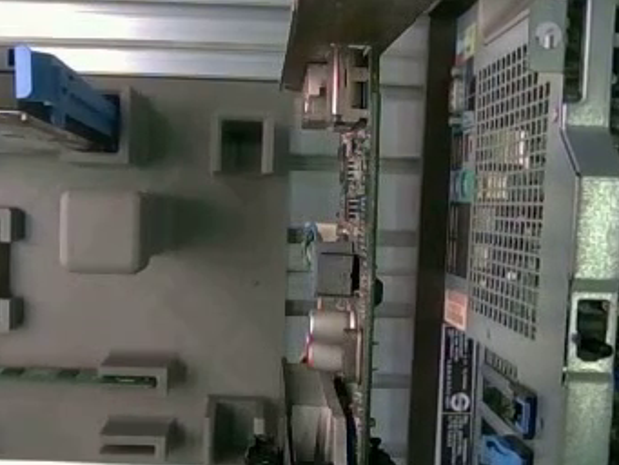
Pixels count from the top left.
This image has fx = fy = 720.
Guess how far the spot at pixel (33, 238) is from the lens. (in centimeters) It's 37.7 cm away.
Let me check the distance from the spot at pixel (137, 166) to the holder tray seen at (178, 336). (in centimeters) I'd say 9.5 cm.
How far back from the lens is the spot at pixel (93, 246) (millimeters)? About 241 mm from the camera.
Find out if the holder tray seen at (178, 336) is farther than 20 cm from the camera yep
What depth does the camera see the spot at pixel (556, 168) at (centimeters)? Looks like 24.4 cm.
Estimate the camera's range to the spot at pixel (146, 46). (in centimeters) About 38.4 cm.
